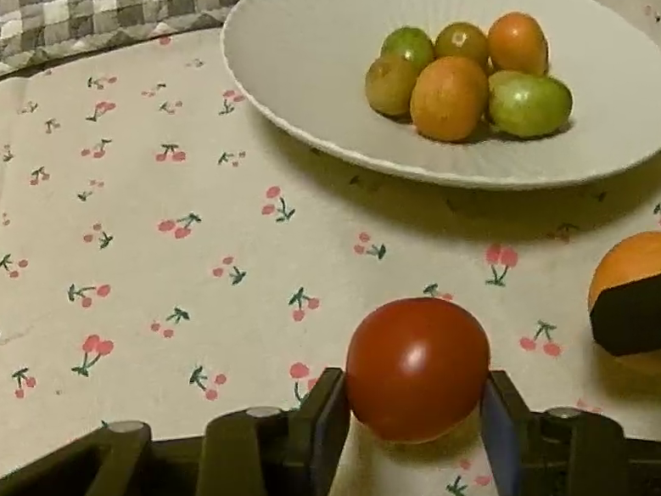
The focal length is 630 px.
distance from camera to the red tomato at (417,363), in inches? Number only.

5

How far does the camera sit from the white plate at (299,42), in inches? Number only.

11

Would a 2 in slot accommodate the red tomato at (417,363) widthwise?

yes

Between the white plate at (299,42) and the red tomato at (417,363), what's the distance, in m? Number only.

0.20

